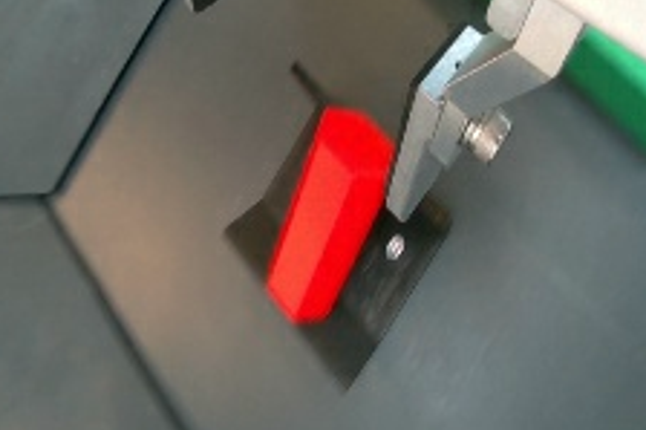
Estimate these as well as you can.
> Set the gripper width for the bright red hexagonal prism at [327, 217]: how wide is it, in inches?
1.9
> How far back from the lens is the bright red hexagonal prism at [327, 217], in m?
0.258
